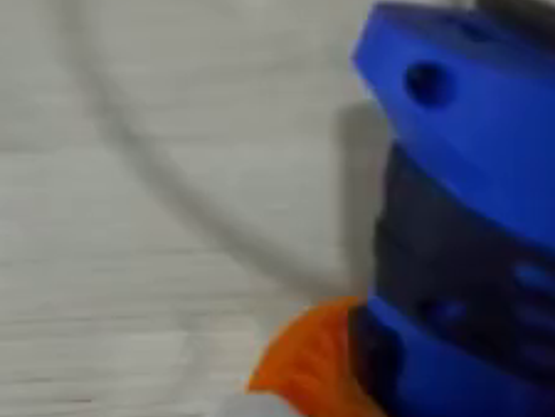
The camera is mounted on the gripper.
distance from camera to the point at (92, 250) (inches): 10.2
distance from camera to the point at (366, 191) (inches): 9.5
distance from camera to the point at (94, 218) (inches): 10.0
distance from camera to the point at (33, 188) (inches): 9.9
